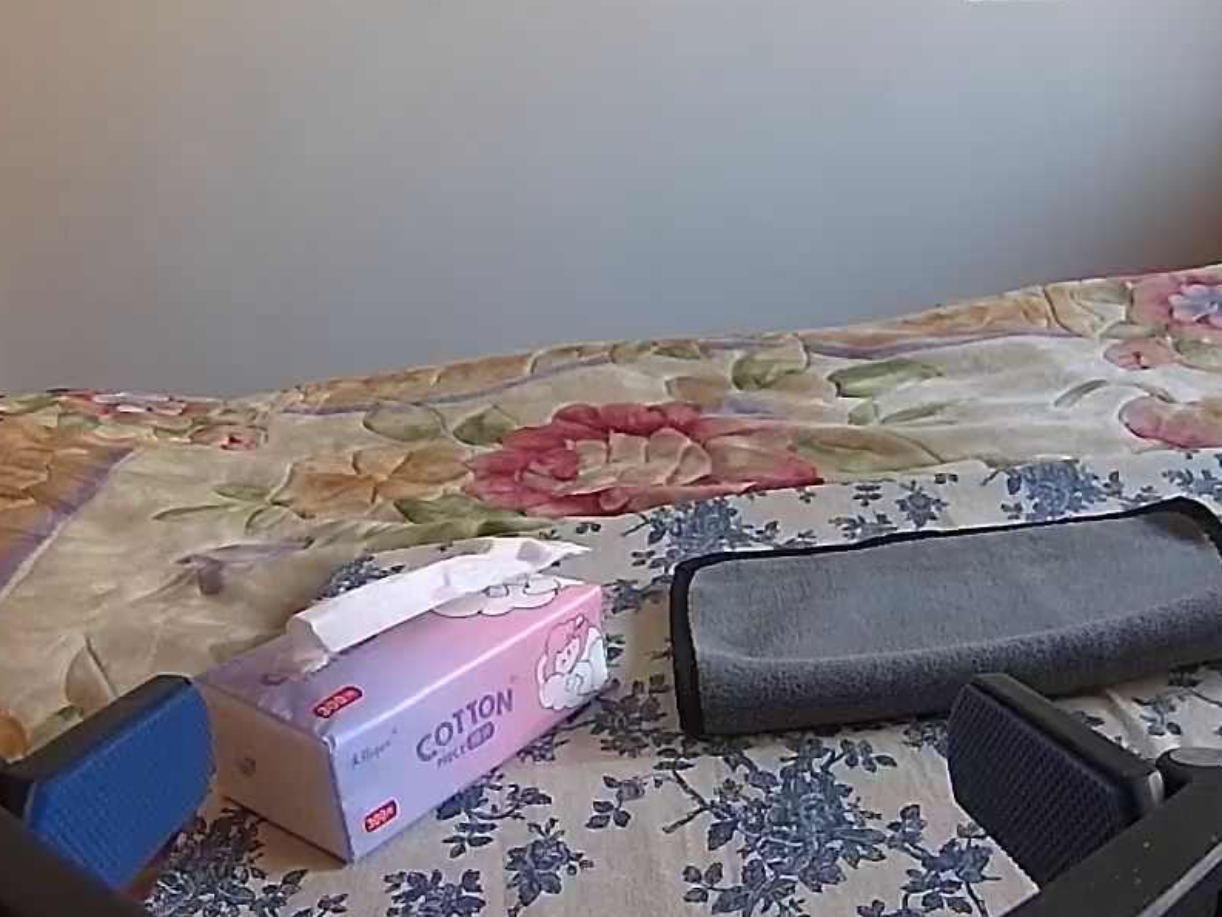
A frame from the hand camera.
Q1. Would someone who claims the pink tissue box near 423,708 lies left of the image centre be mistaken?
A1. no

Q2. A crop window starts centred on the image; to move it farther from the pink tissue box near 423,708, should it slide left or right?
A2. right

